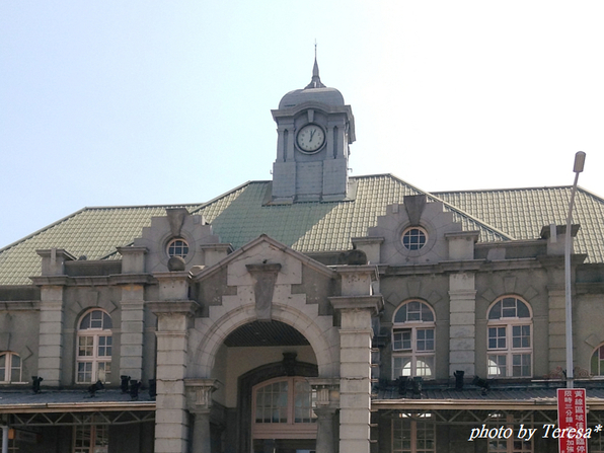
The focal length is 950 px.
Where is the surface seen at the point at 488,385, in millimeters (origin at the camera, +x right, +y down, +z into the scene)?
(5510, 4689, 28141)

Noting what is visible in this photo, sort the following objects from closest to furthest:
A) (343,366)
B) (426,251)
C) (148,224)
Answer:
(343,366), (426,251), (148,224)

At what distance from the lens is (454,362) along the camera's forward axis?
1149 inches

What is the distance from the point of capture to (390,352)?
98.2ft

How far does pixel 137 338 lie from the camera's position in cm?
3111

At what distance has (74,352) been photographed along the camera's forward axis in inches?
1252

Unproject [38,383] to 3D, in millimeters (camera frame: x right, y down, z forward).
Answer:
(-8492, 5053, 30719)

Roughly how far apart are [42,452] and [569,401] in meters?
17.1

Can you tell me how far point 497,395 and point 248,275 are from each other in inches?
309

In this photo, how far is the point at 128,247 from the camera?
3184 cm

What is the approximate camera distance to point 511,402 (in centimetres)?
2541

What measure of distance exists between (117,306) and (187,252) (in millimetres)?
2942

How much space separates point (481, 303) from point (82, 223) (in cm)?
1592

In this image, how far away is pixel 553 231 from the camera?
29297 mm

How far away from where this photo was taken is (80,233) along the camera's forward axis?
36.0m

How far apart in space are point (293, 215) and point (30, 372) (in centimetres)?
1058

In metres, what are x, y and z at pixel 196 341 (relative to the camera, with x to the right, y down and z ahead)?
(-2.96, 3.20, 26.66)

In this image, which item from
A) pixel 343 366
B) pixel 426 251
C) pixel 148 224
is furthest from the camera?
pixel 148 224

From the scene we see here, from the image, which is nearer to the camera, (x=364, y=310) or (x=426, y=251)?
(x=364, y=310)

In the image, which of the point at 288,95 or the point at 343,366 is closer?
the point at 343,366

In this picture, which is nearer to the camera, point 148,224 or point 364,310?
point 364,310

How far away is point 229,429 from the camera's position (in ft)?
98.7

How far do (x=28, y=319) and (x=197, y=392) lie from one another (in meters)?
9.02
